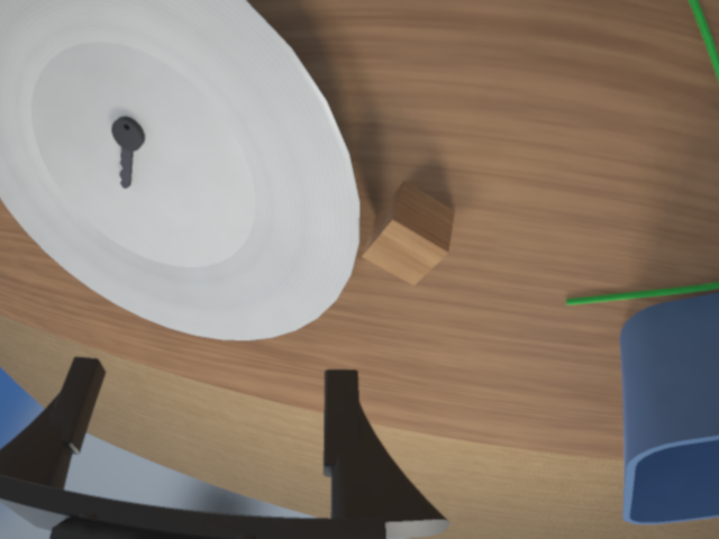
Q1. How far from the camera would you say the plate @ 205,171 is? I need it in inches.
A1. Around 8.7in.

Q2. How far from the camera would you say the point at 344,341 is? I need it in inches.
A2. Around 12.1in.

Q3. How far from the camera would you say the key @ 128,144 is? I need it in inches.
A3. Around 8.4in.

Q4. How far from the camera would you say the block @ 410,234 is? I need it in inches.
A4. Around 7.4in.

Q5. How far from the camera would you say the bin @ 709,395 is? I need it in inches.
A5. Around 6.5in.

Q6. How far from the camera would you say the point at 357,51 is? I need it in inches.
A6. Around 6.4in.

